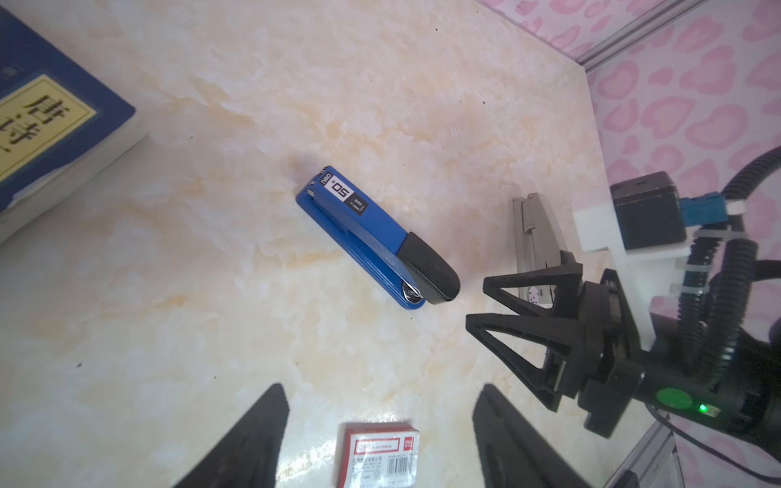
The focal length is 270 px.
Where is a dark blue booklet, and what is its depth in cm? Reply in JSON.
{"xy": [69, 126], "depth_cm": 15.0}
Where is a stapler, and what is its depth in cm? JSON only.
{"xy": [408, 268], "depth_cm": 21.9}
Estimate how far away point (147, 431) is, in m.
0.16
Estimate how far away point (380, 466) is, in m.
0.22
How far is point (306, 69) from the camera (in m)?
0.25
